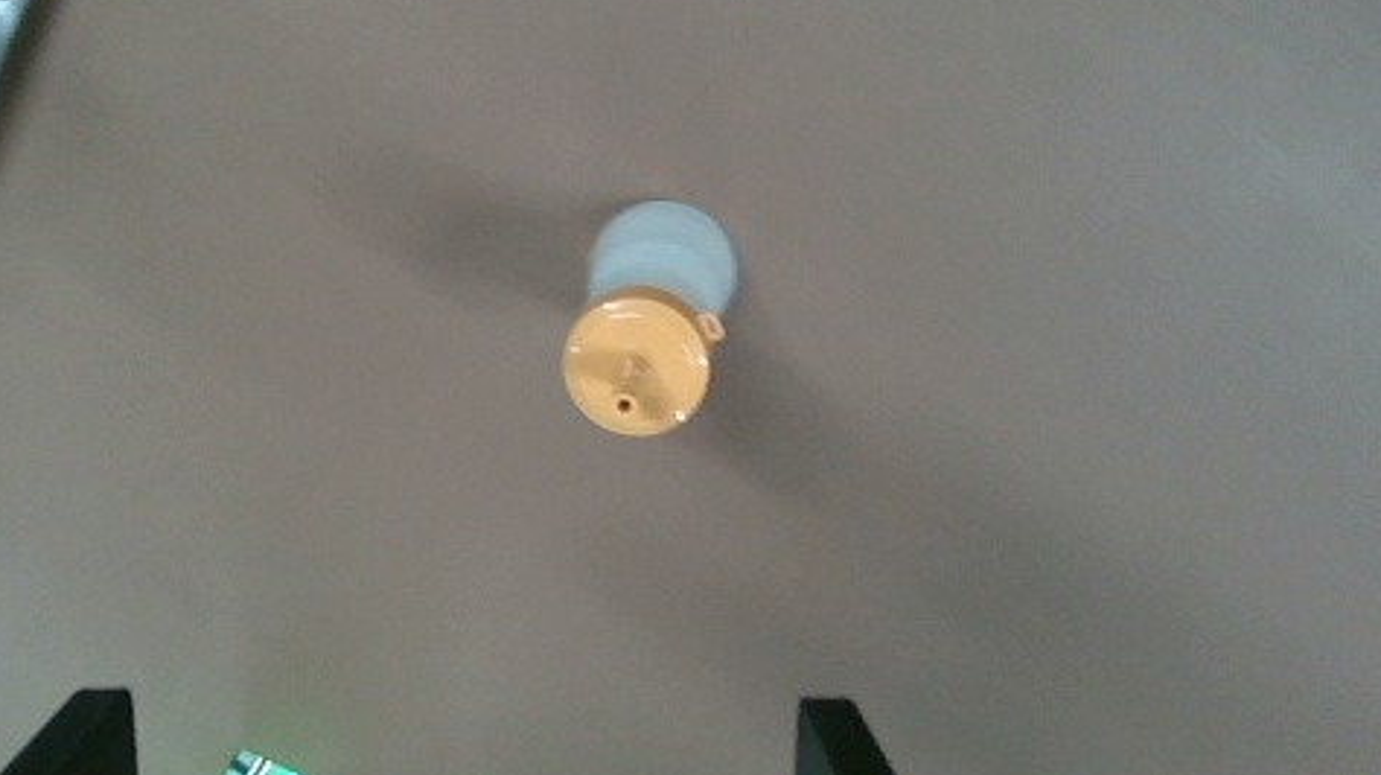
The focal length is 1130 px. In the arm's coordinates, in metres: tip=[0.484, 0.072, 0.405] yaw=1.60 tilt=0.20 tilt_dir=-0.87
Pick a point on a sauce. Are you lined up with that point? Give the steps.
Sauce: pixel (642, 321)
Going straight down, the gripper lands at: (624, 307)
Gap right in the image ≈ 0.007 m
Gap up in the image ≈ -0.004 m
Image right, in the arm's axes = (cos(yaw), sin(yaw)) = (cos(1.60), sin(1.60)) = (-0.029, 1.000)
Image up, in the arm's axes = (-sin(yaw), cos(yaw)) = (-1.000, -0.029)
Move = gap right × image right + gap up × image up = 0.007 × (-0.029, 1.000) + (-0.004) × (-1.000, -0.029) = (0.004, 0.007) m
New position = tip + move = (0.484, 0.072) + (0.004, 0.007) = (0.488, 0.079) m
Length of the move = √(0.004² + 0.007²) = 0.008 m
Lined up (within 0.02 m)? 0.008 < 0.02, so yes
